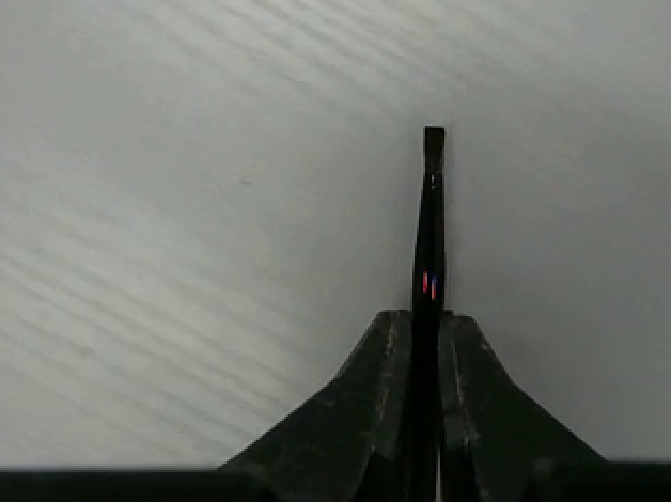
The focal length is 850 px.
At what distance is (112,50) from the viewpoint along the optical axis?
5.86 inches

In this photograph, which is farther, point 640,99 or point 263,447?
point 640,99

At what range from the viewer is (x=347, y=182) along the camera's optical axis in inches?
5.86

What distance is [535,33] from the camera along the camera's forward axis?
142 mm

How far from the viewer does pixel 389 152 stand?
147mm

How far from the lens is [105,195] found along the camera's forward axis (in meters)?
0.153

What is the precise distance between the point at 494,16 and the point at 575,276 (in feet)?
0.158

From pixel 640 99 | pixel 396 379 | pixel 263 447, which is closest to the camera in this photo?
pixel 263 447

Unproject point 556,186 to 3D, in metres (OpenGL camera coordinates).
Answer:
(0.039, 0.011, -0.146)

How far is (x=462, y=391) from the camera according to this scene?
0.104 m

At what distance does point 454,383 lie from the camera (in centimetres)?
11.0

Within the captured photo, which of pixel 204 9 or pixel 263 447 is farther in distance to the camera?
pixel 204 9

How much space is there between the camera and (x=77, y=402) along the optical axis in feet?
0.521

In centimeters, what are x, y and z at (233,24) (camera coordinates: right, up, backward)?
(-1.7, 3.9, -14.6)

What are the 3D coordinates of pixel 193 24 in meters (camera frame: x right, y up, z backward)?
(-0.024, 0.039, -0.147)

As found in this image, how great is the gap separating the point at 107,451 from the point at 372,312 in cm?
5.5

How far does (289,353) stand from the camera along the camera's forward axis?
15.4cm

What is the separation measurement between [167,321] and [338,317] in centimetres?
3.1

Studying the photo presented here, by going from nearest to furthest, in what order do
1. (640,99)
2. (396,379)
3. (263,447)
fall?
(263,447) < (396,379) < (640,99)

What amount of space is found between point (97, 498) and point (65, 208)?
125mm

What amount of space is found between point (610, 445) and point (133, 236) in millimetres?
94
